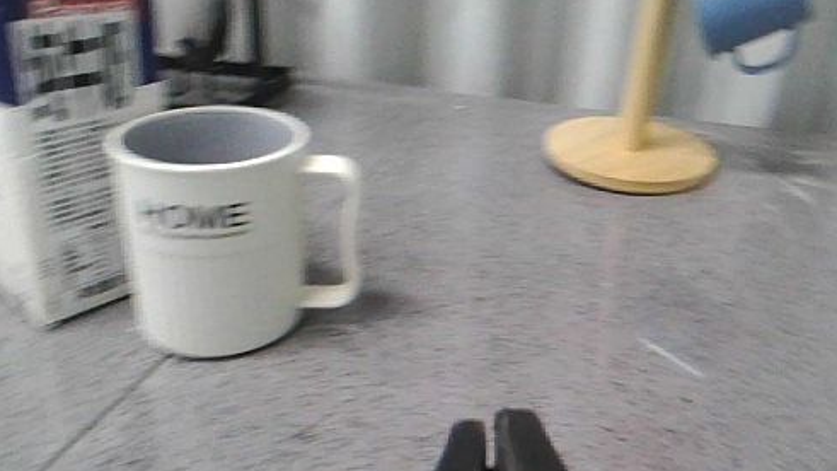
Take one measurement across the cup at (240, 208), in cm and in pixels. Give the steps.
Physical size ≈ 11.5 cm
Endpoints: (222, 106), (265, 344)
Apparent size = √((265 - 222)² + (344 - 106)²) = 242 px
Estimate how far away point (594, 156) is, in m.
0.613
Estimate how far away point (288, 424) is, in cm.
35.2
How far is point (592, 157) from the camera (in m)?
0.609
